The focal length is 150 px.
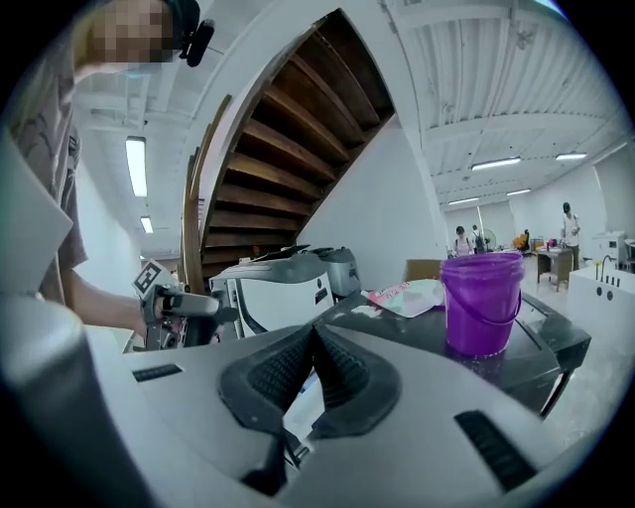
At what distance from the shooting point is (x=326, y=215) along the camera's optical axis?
179.8 centimetres

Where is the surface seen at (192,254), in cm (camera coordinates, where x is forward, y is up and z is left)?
(121.0, -2.5, 121.0)

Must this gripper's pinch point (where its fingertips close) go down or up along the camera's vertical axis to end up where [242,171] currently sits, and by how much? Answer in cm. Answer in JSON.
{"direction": "up", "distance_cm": 66.7}

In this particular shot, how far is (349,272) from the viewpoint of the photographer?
1.348 m

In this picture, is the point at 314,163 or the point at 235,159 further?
the point at 314,163

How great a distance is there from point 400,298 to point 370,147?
5.593ft

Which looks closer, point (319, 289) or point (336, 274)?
point (319, 289)

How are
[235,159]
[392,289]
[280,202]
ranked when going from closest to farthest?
1. [392,289]
2. [235,159]
3. [280,202]

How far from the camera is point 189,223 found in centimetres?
119.6

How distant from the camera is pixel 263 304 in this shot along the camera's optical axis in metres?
0.607

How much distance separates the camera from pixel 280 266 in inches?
25.74

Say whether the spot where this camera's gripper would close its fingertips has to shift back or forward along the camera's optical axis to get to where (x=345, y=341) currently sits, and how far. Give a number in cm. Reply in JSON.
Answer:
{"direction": "back", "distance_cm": 2.7}

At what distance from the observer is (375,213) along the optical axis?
1486 millimetres

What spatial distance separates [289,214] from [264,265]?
53.11 inches

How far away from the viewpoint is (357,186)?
1560mm

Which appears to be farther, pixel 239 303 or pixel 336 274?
pixel 336 274

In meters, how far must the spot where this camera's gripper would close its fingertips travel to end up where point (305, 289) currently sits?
0.579

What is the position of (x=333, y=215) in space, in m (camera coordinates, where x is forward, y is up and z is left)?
(1.747, 0.431, -0.195)

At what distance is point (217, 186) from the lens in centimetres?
93.4

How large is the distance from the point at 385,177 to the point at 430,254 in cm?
90.6

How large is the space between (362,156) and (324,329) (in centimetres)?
186.5

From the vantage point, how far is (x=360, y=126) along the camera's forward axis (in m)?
1.337

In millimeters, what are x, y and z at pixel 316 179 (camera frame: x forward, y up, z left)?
(1608, 832, 17)

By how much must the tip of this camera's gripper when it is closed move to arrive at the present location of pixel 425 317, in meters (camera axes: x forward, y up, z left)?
(0.245, -0.132, -0.313)

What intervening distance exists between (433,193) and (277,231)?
2104 mm

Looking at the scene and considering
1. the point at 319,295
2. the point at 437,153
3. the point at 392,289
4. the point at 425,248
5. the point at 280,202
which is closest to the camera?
the point at 392,289

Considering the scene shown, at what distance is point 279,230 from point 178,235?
2992 millimetres
